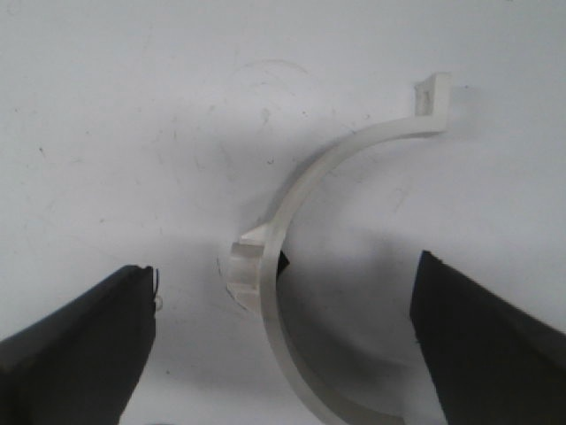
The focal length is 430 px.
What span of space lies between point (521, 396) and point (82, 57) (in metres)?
0.177

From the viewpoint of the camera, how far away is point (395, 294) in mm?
172

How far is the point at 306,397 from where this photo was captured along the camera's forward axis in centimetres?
15.4

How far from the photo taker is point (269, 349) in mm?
171

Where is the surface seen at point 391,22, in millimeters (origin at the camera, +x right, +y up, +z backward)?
(43, 67, -173)

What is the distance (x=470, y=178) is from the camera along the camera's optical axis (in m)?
0.173

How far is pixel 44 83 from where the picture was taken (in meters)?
0.171

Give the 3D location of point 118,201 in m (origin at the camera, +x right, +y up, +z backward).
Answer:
(-0.065, -0.003, -0.171)

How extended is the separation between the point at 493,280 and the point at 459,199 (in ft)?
0.112

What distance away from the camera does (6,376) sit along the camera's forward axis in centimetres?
6.1

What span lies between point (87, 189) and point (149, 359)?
0.232 ft

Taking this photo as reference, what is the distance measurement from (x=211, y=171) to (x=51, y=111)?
0.218 feet

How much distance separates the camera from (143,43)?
0.562 feet

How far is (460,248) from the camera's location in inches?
6.78

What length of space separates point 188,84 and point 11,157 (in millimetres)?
74

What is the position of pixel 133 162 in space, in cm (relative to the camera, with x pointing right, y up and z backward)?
(-5.9, 1.2, -17.1)

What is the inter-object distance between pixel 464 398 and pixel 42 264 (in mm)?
155

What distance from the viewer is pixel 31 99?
17.1 centimetres
